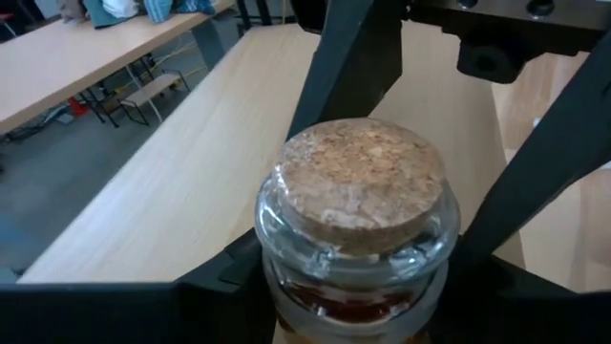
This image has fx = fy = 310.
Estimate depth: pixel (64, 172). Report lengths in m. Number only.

2.21

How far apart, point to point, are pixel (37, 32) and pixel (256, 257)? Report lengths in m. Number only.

1.84

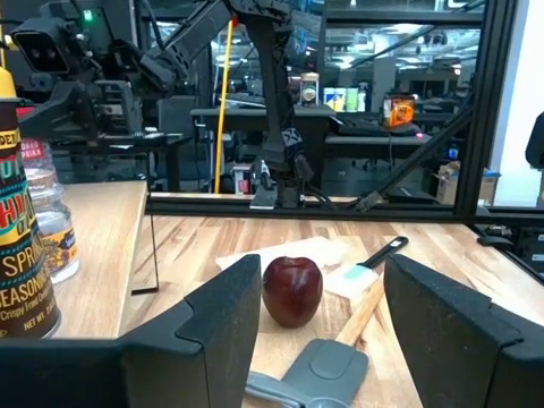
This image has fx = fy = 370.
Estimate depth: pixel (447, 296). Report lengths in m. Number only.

0.07

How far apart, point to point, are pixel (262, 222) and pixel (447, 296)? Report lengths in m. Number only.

0.73

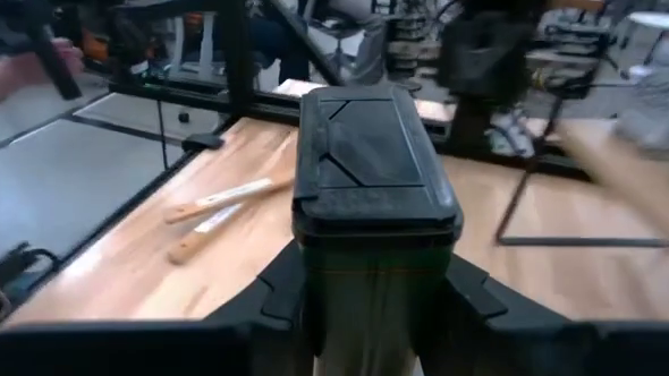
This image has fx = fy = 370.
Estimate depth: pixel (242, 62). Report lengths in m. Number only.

0.56

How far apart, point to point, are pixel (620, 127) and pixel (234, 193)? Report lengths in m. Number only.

0.37

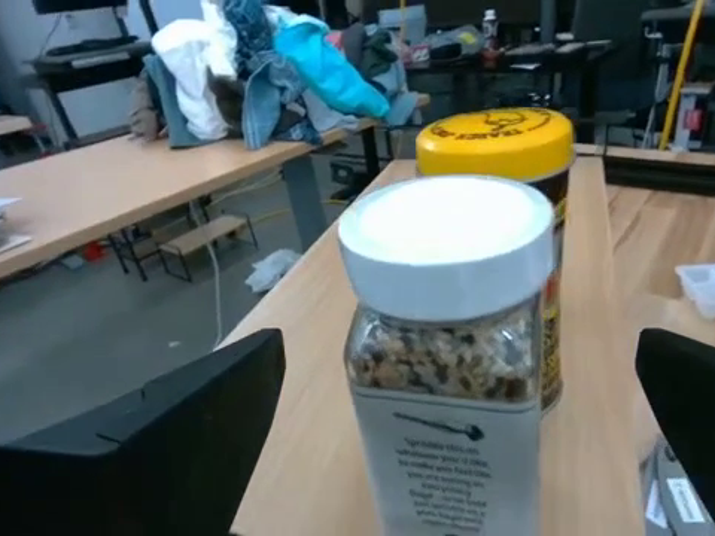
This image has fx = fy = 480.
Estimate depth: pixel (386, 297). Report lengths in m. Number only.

0.10

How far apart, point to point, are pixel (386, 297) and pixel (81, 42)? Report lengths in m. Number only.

4.03

